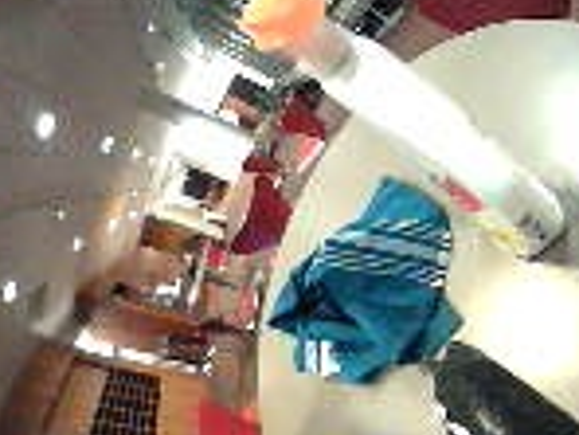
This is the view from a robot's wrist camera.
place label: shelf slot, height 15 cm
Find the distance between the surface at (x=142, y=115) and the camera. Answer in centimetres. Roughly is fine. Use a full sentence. The depth of the surface at (x=142, y=115) is 464 cm.
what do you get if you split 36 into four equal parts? 9 in each part
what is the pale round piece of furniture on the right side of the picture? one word table
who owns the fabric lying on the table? can't tell from the photo
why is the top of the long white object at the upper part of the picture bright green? it's not green, it's orange
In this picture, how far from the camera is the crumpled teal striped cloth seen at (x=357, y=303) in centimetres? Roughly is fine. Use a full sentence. Seen from the camera, the crumpled teal striped cloth seen at (x=357, y=303) lies at a depth of 34 cm.
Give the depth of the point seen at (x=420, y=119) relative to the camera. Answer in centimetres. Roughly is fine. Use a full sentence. From the viewpoint of this photo, the point seen at (x=420, y=119) is 16 cm away.
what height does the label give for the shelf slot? the label gives a height of 15 cm.
